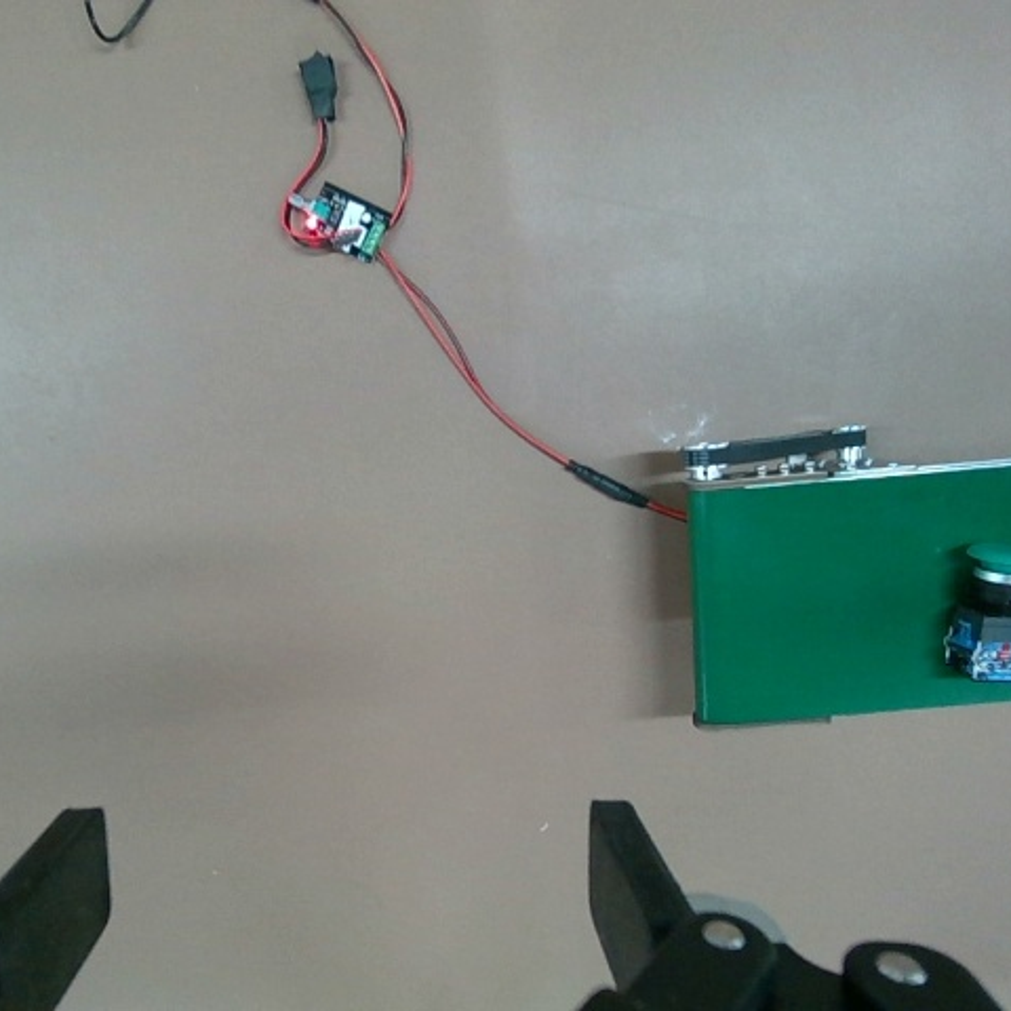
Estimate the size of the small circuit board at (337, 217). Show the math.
Physical size ≈ 5.0 cm
Opposite edges: (311, 204), (380, 239)
Size in the image = √((380 − 311)² + (239 − 204)²) = 77 px
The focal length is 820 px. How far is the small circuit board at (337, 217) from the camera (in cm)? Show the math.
Distance from the camera = focal length × physical size ÷ size in the image = 820 × 5.0 ÷ 77 = 53.2 cm
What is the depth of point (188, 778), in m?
0.605
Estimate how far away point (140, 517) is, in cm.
57.4
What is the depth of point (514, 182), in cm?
53.1
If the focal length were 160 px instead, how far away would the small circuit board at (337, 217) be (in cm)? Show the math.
Distance from the camera = focal length × physical size ÷ size in the image = 160 × 5.0 ÷ 77 = 10.4 cm
